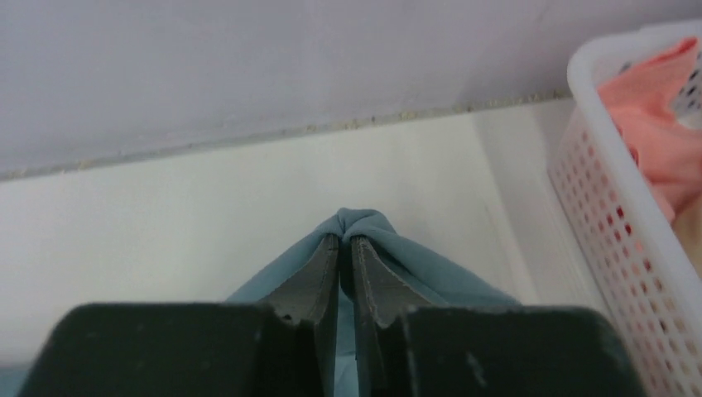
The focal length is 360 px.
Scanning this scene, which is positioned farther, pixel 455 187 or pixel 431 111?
pixel 431 111

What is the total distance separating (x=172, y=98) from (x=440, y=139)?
0.721 ft

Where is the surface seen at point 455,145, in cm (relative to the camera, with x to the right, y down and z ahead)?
(9.4, -4.9, 31.5)

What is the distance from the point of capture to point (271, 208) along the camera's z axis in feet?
0.947

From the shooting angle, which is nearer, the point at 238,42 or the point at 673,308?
the point at 673,308

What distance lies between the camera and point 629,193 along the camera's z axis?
0.593 ft

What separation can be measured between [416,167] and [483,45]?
0.350 ft

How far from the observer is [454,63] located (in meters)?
0.285

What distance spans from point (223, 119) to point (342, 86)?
0.333 feet

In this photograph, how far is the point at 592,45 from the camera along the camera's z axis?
0.728ft

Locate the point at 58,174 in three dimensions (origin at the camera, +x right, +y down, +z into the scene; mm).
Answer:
(-246, -21, 300)

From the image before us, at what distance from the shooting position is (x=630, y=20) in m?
0.277

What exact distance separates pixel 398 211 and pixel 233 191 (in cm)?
13.7

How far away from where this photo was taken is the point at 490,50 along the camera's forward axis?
0.280 m

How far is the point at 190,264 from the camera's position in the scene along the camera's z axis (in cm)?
27.0

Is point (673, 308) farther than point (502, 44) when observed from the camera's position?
No

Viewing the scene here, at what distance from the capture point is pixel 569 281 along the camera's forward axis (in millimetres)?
265

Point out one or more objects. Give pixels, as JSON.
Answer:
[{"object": "tub", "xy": [613, 208]}]
